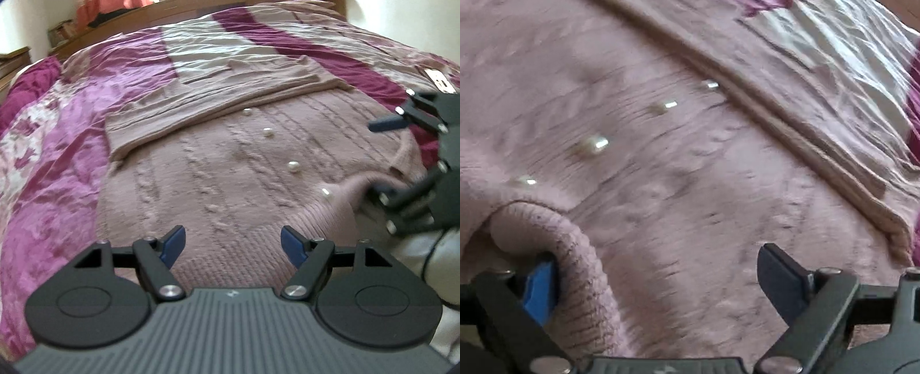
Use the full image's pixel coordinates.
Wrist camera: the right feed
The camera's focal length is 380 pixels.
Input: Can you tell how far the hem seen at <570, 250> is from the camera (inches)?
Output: 4.8 inches
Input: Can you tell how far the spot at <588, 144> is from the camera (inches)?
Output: 8.7 inches
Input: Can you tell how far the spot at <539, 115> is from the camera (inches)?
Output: 8.6 inches
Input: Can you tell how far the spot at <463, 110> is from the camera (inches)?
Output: 7.6 inches
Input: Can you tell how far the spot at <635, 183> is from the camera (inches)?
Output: 8.6 inches
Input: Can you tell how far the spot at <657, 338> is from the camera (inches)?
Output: 6.6 inches
